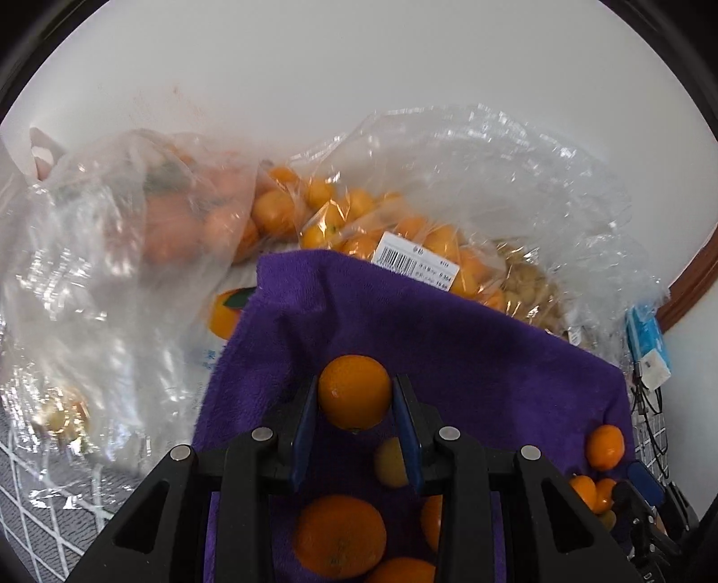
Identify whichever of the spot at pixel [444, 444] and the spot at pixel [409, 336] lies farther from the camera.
The spot at pixel [409, 336]
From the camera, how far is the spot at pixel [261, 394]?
Approx. 101 mm
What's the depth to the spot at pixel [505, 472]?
Approx. 61 mm
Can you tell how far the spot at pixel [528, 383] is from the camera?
Approx. 179 mm
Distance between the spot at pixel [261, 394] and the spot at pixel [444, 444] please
Approx. 70 mm
